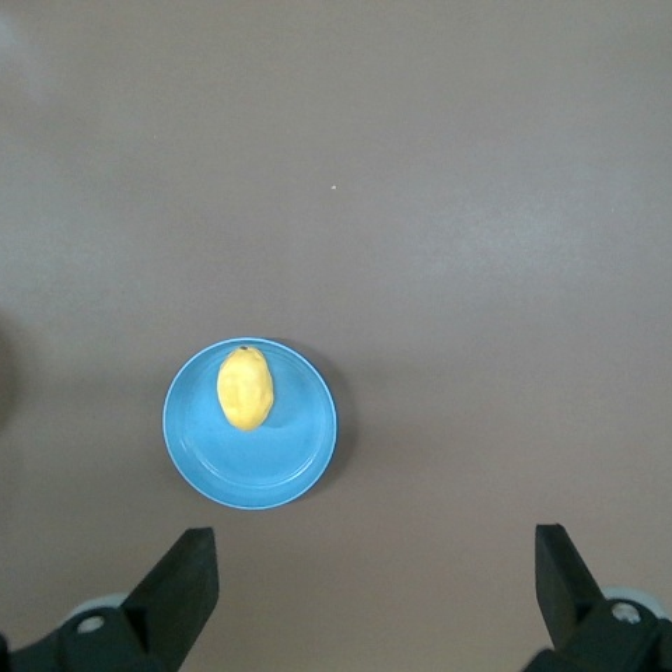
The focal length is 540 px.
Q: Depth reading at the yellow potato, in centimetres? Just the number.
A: 56.5
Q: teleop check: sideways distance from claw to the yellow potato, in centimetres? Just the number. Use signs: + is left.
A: +15.9
